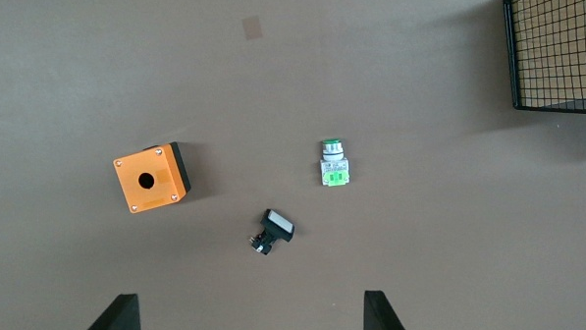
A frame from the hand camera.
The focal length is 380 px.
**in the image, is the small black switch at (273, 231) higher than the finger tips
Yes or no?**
yes

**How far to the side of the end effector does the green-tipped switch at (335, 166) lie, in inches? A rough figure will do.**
right 4 inches

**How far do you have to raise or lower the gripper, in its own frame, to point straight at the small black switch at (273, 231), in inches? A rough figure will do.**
down 3 inches

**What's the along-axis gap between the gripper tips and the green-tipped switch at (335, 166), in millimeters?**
approx. 368 millimeters

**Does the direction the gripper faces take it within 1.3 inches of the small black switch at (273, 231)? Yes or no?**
no

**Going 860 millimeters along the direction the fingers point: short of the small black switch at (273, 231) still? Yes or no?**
no

